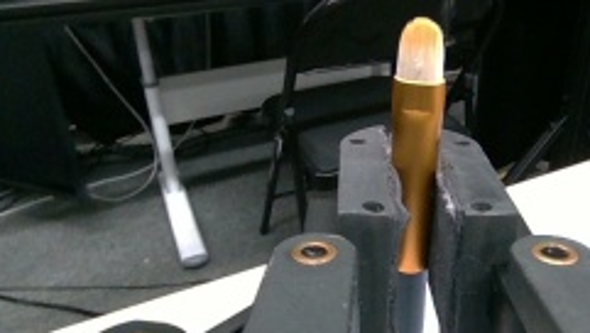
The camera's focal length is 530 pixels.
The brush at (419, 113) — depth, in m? 0.09
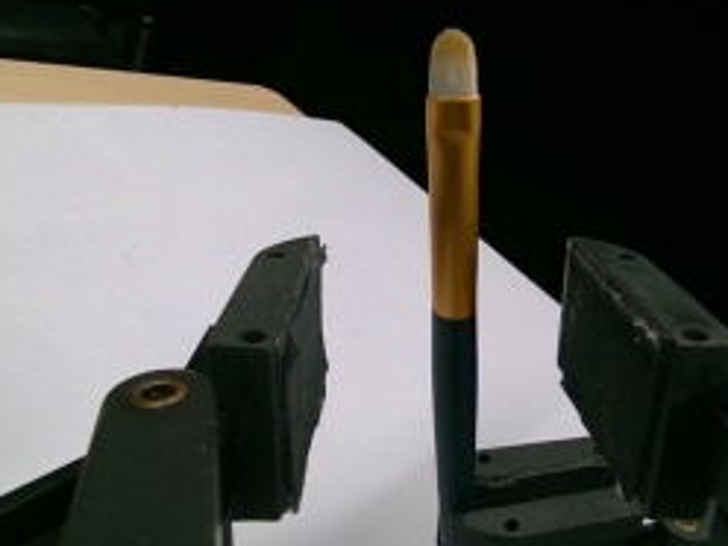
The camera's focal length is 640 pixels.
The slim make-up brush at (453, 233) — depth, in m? 0.10
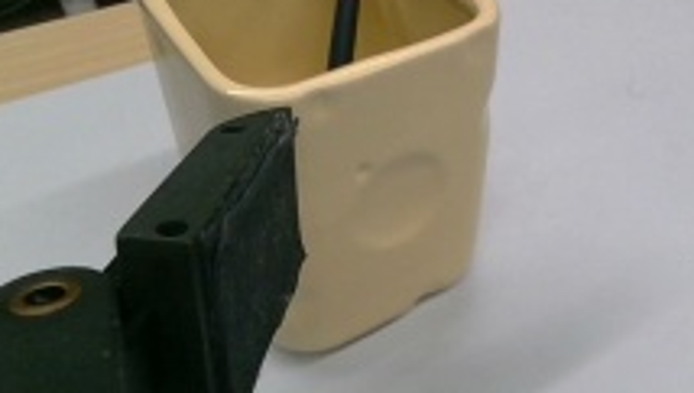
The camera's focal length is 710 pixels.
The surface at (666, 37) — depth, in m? 0.37
